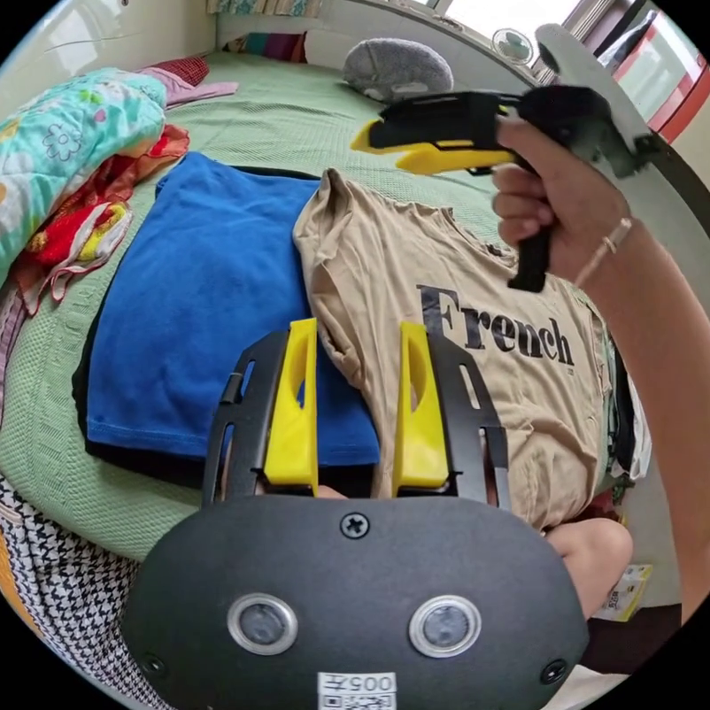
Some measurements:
**Question:** what's the real distance the point at [548, 416] to the point at [278, 165]
**Answer:** 63.5 cm

**Question:** Can you see whether the point at [358, 319] or the point at [278, 165] is farther from the camera?
**Answer:** The point at [278, 165]

**Question:** Is it the point at [184, 325] or the point at [548, 416] that's farther from the camera?
**Answer:** The point at [548, 416]

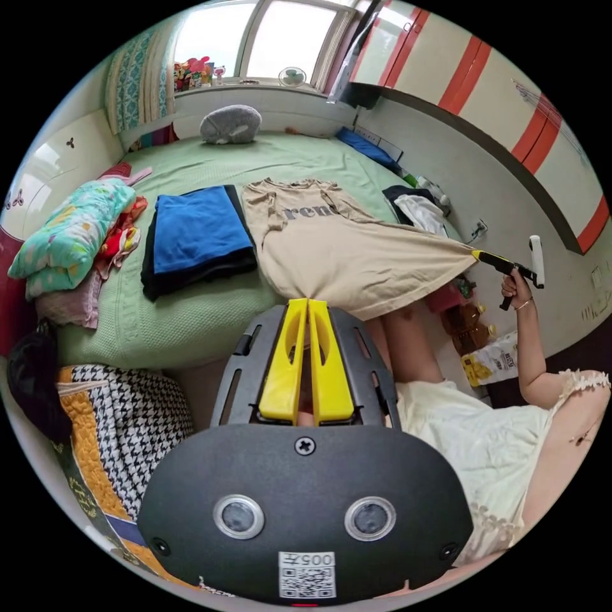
**Question:** what's the real distance the point at [440, 330] to the point at [190, 297]
**Answer:** 159.2 cm

**Question:** Can you see whether the point at [463, 371] or the point at [190, 297] is farther from the camera?
**Answer:** The point at [463, 371]

**Question:** Is it the point at [360, 202] or the point at [440, 330] that's farther from the camera?
**Answer:** The point at [440, 330]

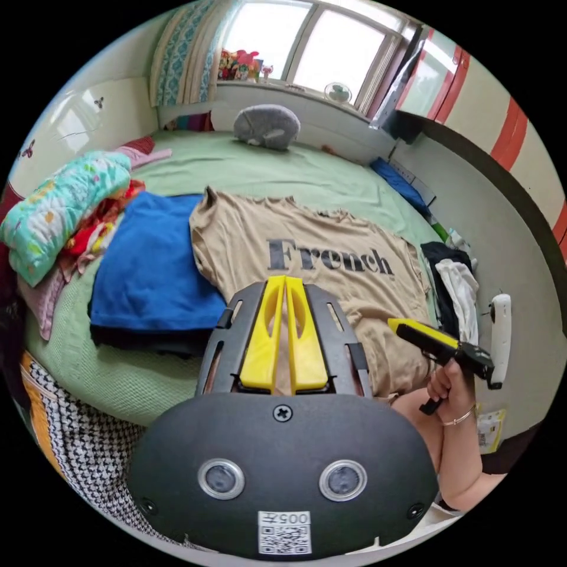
**Question:** what's the real distance the point at [316, 371] to the point at [319, 163]
**Answer:** 119.2 cm

**Question:** Can you see whether the point at [402, 241] or the point at [319, 163] is farther from the camera?
**Answer:** The point at [319, 163]

**Question:** Is it the point at [316, 371] or the point at [152, 368] that's farther from the camera?
**Answer:** The point at [152, 368]

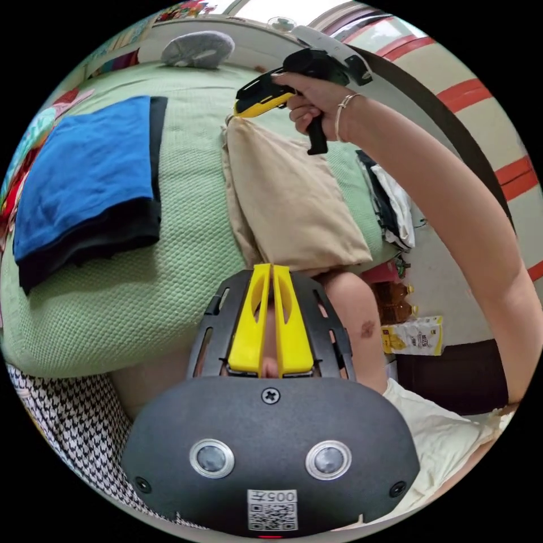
**Question:** what's the real distance the point at [218, 178] to the point at [178, 252]
**Answer:** 15.5 cm

**Question:** Can you see whether the point at [218, 178] or the point at [359, 200] is farther from the camera?
**Answer:** The point at [359, 200]

**Question:** Is it the point at [293, 365] or the point at [146, 312] that's farther from the camera?
**Answer:** The point at [146, 312]

